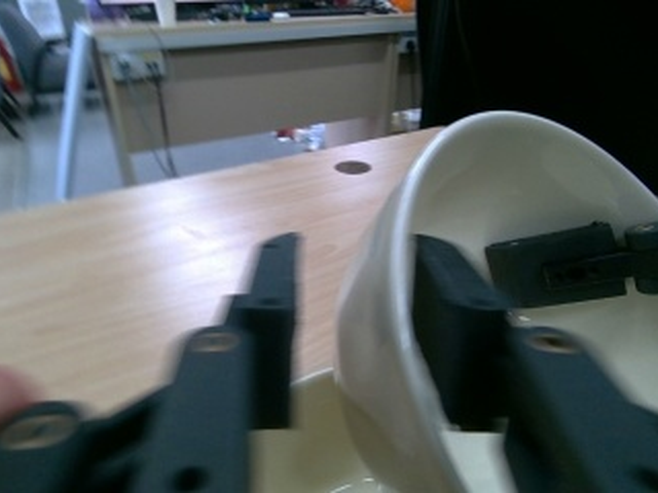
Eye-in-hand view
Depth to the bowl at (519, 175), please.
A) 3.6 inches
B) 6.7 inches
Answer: B
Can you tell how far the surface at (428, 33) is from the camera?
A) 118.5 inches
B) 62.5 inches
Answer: B
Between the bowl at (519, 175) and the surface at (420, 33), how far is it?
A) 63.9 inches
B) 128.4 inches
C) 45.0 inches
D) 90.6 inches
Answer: A
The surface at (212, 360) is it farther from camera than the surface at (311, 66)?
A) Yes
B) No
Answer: B
